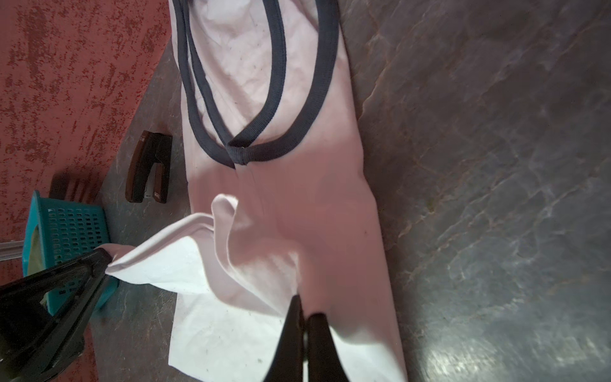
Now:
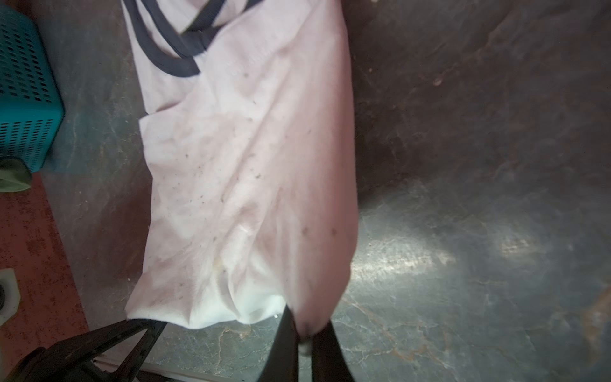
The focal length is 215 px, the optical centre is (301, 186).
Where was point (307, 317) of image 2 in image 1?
moved
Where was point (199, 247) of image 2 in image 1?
out of view
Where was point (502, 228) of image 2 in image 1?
out of view
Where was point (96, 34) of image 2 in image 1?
hidden
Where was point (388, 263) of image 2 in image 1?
out of view
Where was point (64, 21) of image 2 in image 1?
[126, 219]
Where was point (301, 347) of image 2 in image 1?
on the gripper
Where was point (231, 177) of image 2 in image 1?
out of view
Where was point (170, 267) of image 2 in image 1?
out of view
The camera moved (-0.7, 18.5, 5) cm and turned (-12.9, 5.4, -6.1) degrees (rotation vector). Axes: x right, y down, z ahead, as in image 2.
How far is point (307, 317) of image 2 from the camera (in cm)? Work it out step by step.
In image 1: it moved, so can't triangulate
Depth ≈ 7.7 cm
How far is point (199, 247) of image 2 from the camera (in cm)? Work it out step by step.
In image 1: out of view, so can't triangulate
Depth ≈ 20.2 cm
